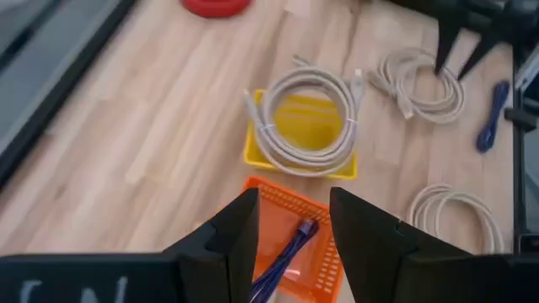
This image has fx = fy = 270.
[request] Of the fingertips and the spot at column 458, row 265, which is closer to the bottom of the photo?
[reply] The spot at column 458, row 265.
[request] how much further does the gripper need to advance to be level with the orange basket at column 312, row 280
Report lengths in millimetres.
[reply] About 188 mm.
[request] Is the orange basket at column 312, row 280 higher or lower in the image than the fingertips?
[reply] Lower.
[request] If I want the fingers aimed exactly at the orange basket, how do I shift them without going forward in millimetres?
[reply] Right by 43 mm, then down by 228 mm.
